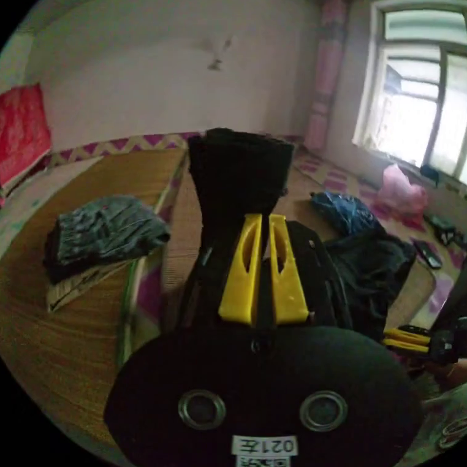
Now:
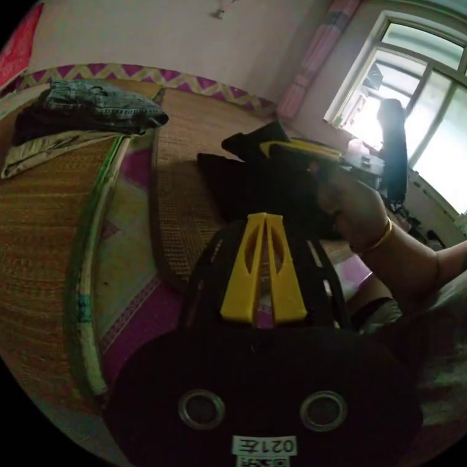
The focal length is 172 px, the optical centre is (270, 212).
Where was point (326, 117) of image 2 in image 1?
[355, 140]
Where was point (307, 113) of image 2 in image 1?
[335, 140]
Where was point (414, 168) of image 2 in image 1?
[462, 178]
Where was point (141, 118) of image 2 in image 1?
[145, 243]
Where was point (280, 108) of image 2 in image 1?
[308, 142]
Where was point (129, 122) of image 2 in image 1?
[135, 250]
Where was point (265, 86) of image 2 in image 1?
[285, 123]
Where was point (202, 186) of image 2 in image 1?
hidden
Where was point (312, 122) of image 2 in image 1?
[343, 150]
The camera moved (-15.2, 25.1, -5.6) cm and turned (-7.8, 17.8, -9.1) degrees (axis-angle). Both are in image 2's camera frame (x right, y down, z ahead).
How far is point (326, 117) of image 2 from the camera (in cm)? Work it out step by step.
Match in image 1: (355, 140)
Lens distortion: too large to triangulate
Estimated depth ~ 192.5 cm
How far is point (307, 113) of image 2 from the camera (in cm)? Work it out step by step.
Match in image 1: (335, 140)
Lens distortion: too large to triangulate
Estimated depth ~ 206.1 cm
